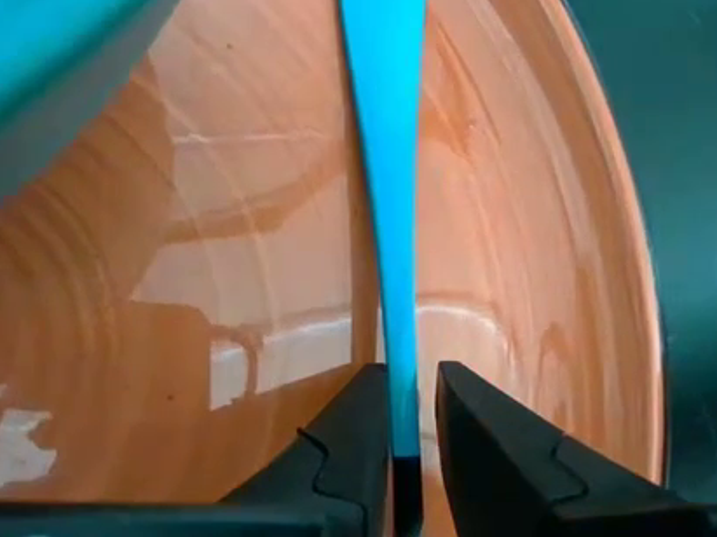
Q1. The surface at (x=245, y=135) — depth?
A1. 109 millimetres.

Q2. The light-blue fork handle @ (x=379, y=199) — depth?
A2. 108 millimetres.

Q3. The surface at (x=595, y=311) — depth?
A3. 116 millimetres.

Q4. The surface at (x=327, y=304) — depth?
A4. 109 millimetres.

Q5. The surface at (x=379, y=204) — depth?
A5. 108 millimetres.

